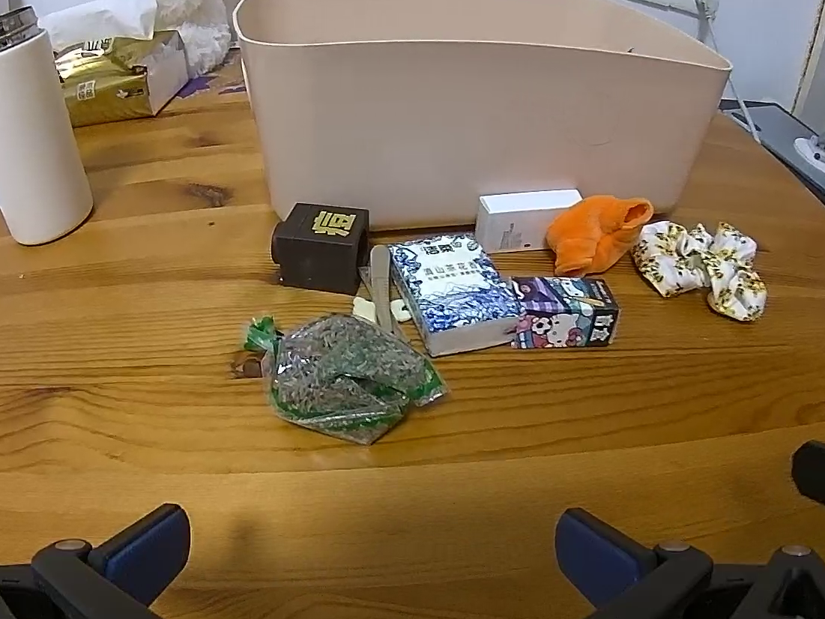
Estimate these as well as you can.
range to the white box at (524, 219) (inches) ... 10.9
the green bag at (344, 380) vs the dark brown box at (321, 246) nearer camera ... green bag
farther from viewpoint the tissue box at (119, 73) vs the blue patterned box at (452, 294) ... tissue box
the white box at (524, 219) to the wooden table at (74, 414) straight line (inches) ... 9.4
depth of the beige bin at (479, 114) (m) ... 0.238
